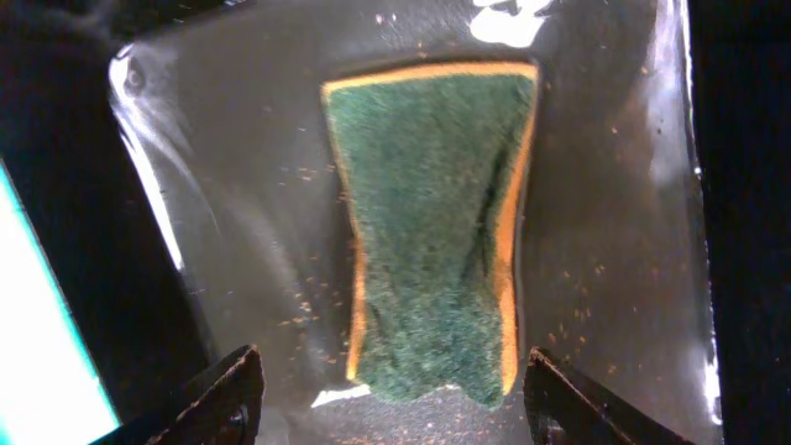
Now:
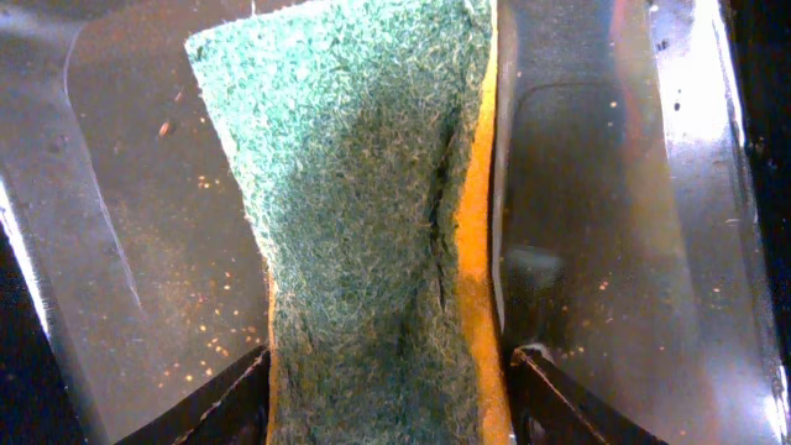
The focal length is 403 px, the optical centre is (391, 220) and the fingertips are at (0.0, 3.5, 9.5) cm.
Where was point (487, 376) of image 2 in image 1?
[508, 324]
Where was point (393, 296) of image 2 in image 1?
[455, 268]
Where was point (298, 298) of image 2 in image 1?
[389, 267]
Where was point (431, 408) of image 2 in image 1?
[471, 342]
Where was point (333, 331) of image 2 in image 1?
[414, 290]
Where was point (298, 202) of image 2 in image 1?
[397, 206]
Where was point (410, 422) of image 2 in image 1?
[456, 350]
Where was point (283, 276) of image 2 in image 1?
[378, 251]
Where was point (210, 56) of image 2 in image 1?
[342, 105]
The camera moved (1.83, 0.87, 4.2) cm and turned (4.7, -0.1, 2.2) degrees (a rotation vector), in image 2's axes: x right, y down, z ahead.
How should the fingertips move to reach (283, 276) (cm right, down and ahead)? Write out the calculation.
Match in image 1: (378, 251)
Lens distortion: small
With the camera's turn undone = (378, 251) rotated by (-4.7, 0.1, -2.2) degrees = (380, 285)
Shift in x = 380 − 283 = 97 px
Pixels from centre = 380 − 391 = -11 px
Depth = (focal length × move right − pixels from centre × move ahead) / shift = (403 × 1.83 − (-11) × 4.2) / 97 = (737.49 − (-46.2)) / 97 = 783.69 / 97 = 8.1 cm
Right of the camera = (x − centre x) × depth / focal length = (283 − 391) × 8.1 / 403 = -2.2 cm
Down from the camera = (y − centre y) × depth / focal length = (276 − 220) × 8.1 / 403 = 1.1 cm
From the fingertips = (right, down, depth) − fingertips = (-2.2, 1.1, 8.1) − (0.0, 3.5, 9.5) = (-2.2, -2.4, -1.4) cm
Between the fingers? no
